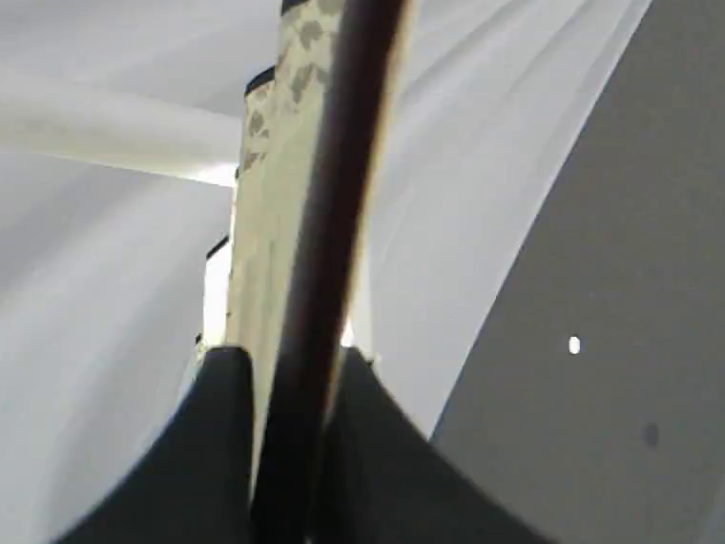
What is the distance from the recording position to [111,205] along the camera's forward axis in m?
1.218

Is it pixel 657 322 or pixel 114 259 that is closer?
pixel 114 259

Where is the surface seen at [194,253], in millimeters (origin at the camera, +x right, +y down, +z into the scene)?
(-259, -28, 1307)

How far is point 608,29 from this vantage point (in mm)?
1299

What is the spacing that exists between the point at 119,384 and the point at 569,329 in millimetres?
2525

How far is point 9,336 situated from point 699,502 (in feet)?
9.690

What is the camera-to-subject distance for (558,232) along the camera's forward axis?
3.501 meters

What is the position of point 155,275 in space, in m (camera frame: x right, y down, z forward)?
(-0.318, 0.006, 1.301)

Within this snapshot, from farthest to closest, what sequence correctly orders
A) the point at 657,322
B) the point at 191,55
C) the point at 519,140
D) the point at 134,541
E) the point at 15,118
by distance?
1. the point at 657,322
2. the point at 519,140
3. the point at 191,55
4. the point at 15,118
5. the point at 134,541

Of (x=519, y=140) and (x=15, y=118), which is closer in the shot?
(x=15, y=118)

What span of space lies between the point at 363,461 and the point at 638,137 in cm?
341.0

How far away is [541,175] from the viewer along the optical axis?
1.423 m

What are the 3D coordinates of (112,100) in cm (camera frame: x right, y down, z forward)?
(-8.4, -5.7, 27.9)

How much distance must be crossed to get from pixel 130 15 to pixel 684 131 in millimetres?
2539

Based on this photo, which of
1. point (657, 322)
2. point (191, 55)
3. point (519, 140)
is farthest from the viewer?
point (657, 322)

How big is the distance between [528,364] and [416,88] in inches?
101.18

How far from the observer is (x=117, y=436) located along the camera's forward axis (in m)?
1.408

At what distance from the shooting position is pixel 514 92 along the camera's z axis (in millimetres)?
1322

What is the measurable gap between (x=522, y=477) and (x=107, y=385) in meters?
2.832

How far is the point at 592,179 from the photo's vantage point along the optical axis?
3.424 metres

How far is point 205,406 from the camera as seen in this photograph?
0.097 m

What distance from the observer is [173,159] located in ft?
0.934

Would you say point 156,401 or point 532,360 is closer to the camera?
point 156,401
